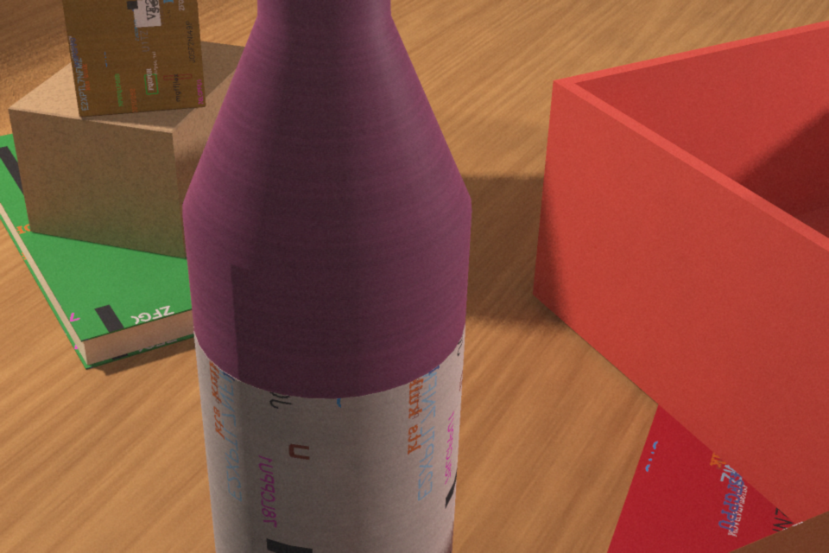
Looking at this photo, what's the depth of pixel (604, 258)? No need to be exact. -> 534 millimetres
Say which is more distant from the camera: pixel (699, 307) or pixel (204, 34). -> Pixel (204, 34)
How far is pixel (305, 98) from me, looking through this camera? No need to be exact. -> 265 millimetres
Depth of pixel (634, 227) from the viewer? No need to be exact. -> 509 millimetres
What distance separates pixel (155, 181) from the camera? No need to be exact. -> 571 millimetres
